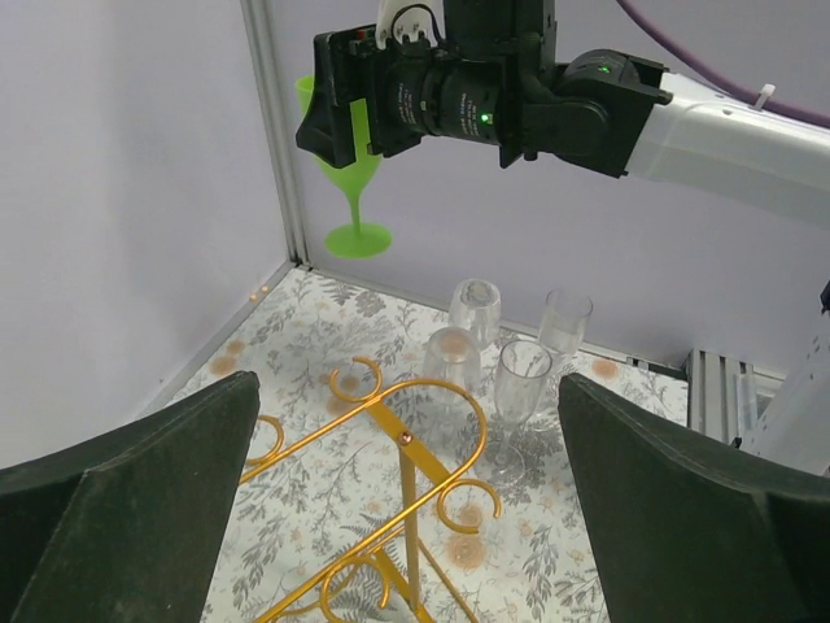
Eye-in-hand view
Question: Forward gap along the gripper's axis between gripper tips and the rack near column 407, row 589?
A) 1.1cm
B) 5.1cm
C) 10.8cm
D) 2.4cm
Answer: D) 2.4cm

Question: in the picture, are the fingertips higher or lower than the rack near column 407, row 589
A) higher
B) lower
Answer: A) higher

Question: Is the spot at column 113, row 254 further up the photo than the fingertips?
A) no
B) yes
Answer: B) yes

